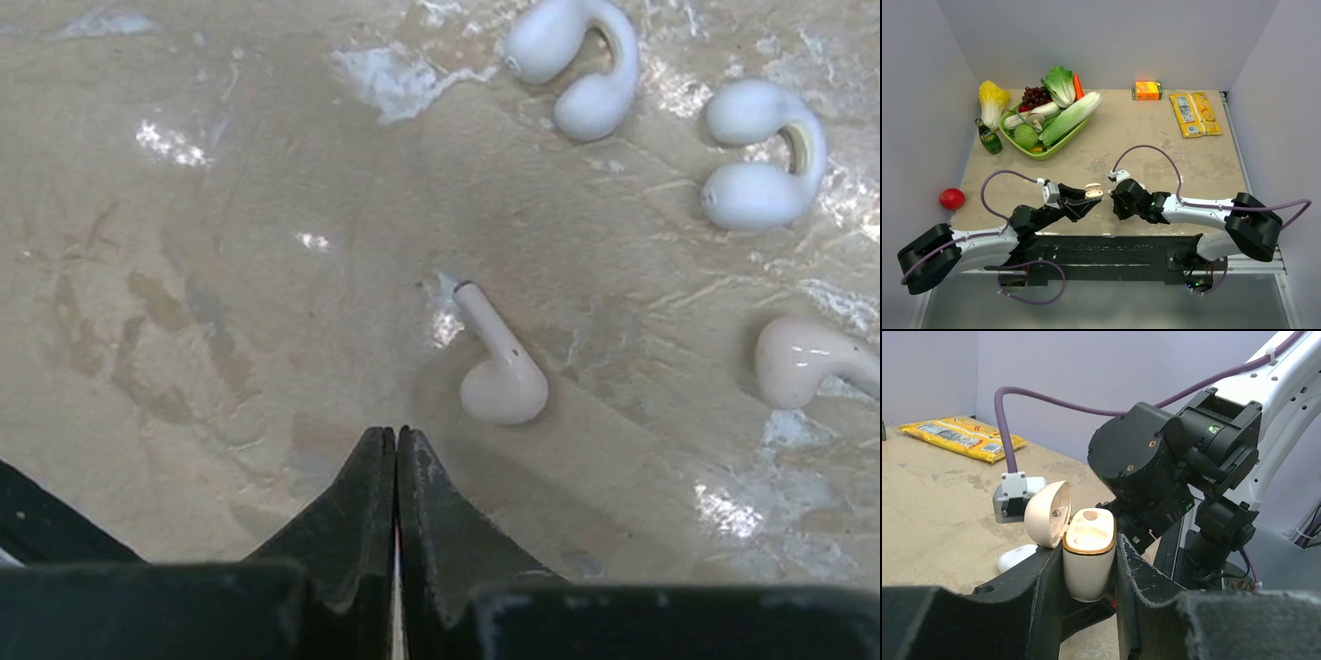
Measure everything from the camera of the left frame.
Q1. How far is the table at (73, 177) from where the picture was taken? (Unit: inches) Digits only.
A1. 6.9

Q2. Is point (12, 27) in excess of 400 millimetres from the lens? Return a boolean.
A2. false

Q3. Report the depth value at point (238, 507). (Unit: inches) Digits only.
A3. 7.3

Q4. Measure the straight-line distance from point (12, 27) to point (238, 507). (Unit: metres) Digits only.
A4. 0.130

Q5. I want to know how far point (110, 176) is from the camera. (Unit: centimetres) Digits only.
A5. 17.5

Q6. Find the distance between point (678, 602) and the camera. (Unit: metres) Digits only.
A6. 0.033

